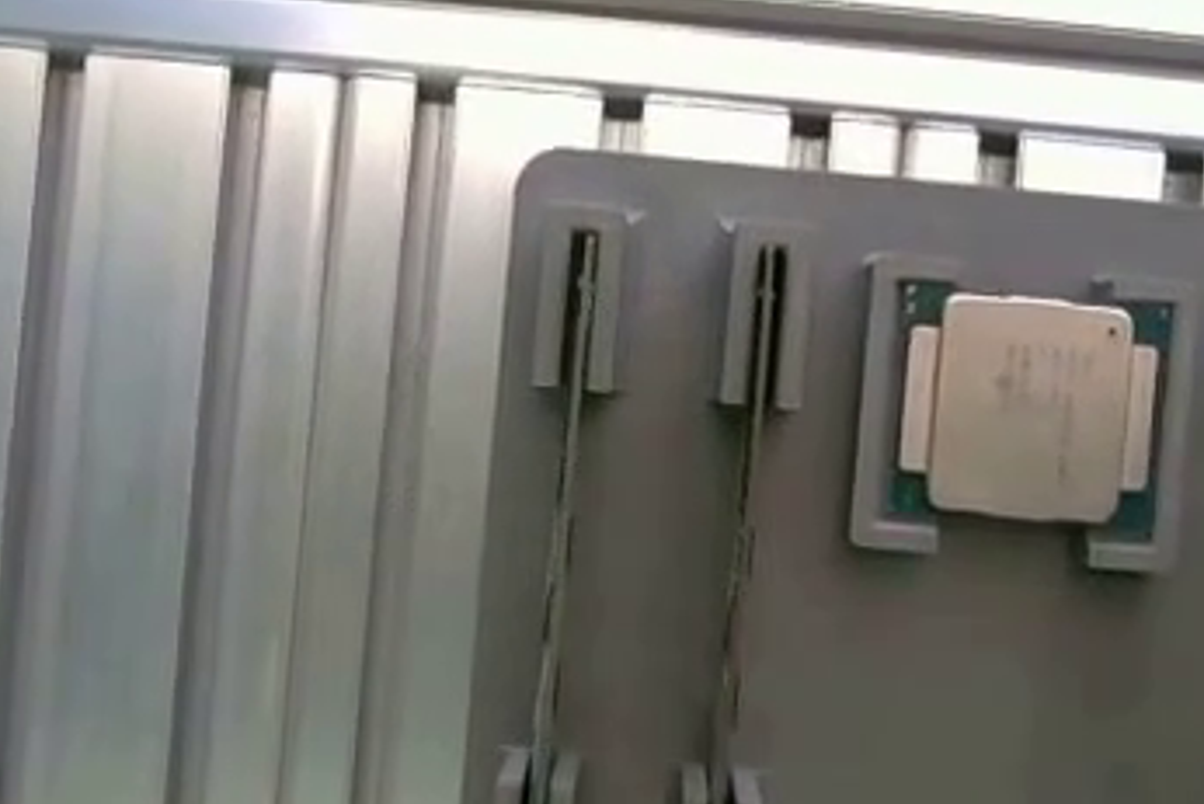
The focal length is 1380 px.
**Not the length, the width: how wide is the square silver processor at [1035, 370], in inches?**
1.5 in

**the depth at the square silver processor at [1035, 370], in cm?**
26.8 cm

